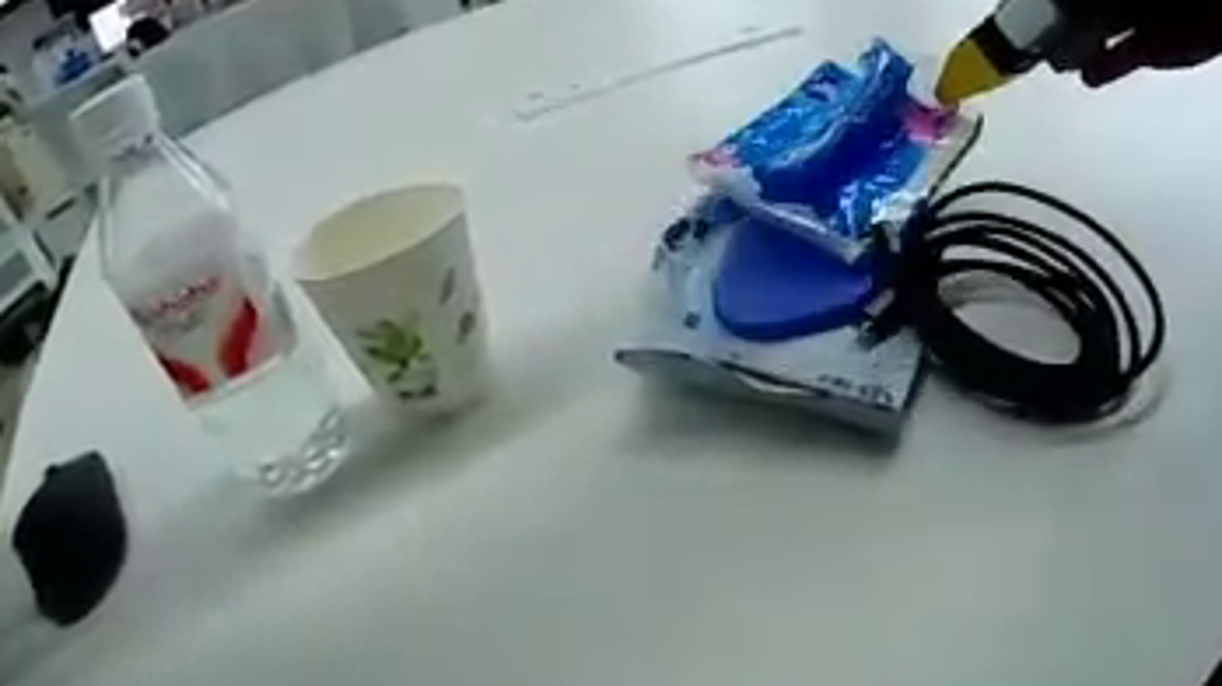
Edge to edge, the paper cup located at (400, 295) spans 0.061 m.
From where the picture was taken, the paper cup located at (400, 295) is about 0.254 m away.
